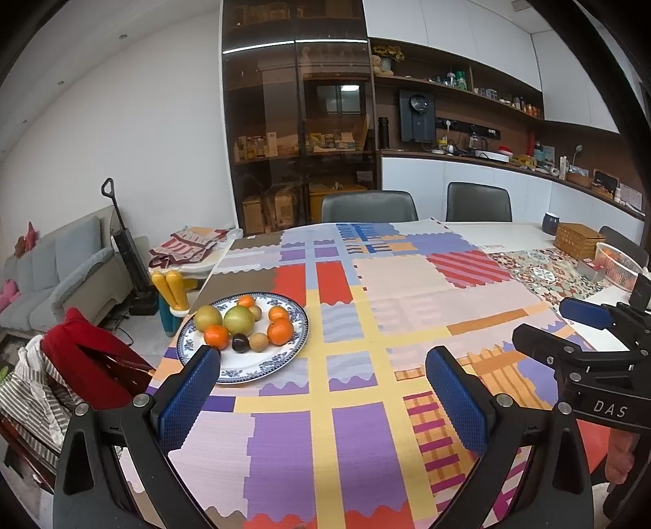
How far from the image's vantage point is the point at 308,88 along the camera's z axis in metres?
1.132

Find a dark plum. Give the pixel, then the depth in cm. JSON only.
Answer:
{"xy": [240, 343], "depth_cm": 33.7}

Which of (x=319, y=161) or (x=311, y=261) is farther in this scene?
(x=319, y=161)

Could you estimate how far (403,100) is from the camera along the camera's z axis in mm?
1321

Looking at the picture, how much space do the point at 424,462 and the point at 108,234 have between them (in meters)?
2.264

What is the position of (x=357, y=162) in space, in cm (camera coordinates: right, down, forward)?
(20.3, -68.0, 136.6)

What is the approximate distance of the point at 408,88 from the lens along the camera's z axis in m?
1.294

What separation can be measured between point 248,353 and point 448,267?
1.555ft

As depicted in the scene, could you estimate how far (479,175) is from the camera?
49.17 inches

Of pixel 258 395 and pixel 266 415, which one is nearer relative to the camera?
pixel 266 415

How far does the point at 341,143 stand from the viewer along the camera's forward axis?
133.2 cm

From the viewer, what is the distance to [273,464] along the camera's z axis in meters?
0.201

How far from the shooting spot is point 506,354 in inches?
11.54

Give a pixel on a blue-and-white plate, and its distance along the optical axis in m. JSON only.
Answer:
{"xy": [281, 358], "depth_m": 0.320}

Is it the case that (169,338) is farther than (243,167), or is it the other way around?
(169,338)

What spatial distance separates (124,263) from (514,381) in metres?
2.390

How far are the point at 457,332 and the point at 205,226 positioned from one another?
1781 millimetres

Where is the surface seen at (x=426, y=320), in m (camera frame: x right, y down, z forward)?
(0.172, 0.072, 0.389)

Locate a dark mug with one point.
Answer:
(551,224)

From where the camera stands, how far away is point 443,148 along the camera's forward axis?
142.7cm

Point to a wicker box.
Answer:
(577,240)

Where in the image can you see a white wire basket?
(618, 265)
